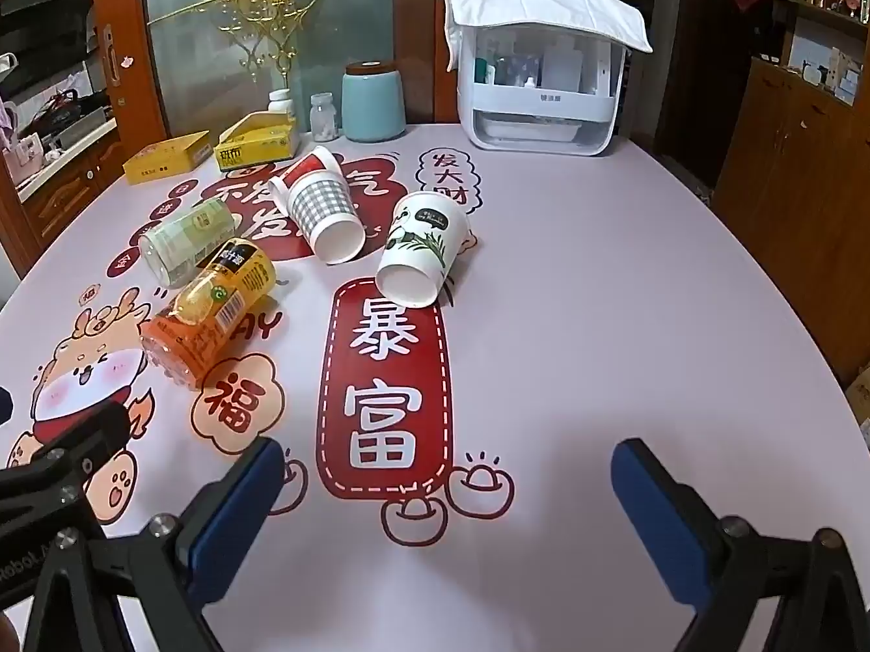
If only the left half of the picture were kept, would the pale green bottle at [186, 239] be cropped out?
No
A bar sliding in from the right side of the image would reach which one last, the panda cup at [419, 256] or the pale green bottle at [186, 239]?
The pale green bottle
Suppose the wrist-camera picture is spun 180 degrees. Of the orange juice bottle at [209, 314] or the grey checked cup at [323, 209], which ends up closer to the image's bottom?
The grey checked cup
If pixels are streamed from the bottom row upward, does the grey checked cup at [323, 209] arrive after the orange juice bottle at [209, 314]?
Yes
